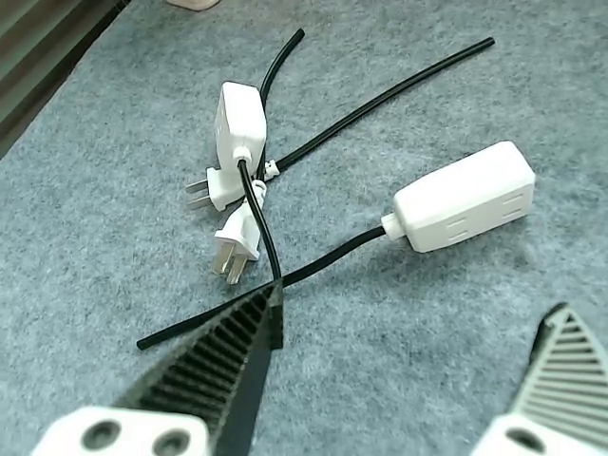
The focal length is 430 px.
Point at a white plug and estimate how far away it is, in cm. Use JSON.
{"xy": [480, 192], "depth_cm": 15.2}
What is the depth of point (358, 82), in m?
0.24
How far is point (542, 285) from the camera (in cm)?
15.9
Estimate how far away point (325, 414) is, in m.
0.16
